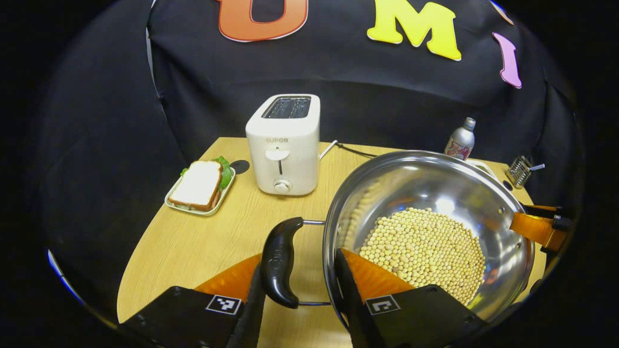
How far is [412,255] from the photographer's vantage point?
0.192 m

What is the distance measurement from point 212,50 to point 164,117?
299 mm

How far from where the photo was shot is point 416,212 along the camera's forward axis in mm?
237

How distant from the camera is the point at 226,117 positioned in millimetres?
556

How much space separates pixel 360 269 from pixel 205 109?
25.49 inches

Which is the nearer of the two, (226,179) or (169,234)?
(169,234)

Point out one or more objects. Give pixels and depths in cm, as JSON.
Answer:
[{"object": "pot", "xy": [427, 235], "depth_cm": 21.0}, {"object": "white toaster", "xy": [283, 143], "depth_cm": 28.0}, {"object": "sandwich", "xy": [199, 186], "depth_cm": 32.1}]

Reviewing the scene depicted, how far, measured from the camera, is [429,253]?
19.0 centimetres

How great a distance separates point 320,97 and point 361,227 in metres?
0.465

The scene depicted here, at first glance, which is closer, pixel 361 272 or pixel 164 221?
pixel 361 272

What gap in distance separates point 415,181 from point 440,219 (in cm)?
8.0

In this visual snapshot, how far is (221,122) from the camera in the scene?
0.565 metres

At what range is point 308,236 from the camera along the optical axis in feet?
0.966

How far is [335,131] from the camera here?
1.999 feet

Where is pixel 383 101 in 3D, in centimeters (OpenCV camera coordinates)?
(23.6, -26.3, 53.1)

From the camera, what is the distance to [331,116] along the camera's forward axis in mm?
575

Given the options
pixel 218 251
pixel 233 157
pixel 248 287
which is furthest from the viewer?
pixel 233 157

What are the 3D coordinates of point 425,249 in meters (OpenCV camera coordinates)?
(0.152, 0.112, 0.196)
